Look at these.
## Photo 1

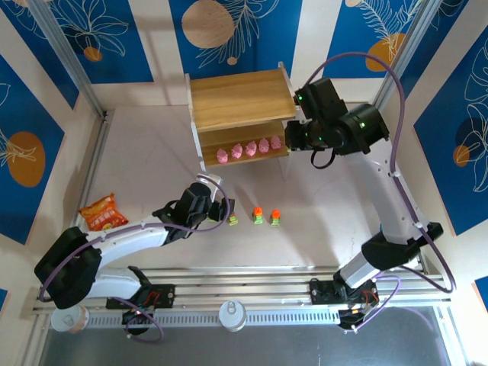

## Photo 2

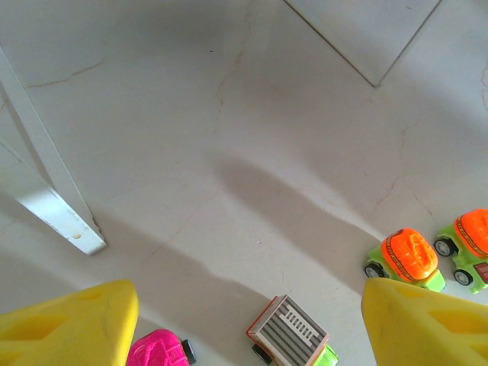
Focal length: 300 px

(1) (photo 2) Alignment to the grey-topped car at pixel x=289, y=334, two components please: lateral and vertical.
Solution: 2.1 cm to the right; 5.8 cm down
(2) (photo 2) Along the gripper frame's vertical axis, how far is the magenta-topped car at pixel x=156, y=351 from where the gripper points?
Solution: 5.8 cm down
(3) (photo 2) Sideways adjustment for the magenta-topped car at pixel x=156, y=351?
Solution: 4.2 cm to the left
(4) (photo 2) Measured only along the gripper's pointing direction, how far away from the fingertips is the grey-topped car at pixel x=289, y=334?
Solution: 3.0 cm
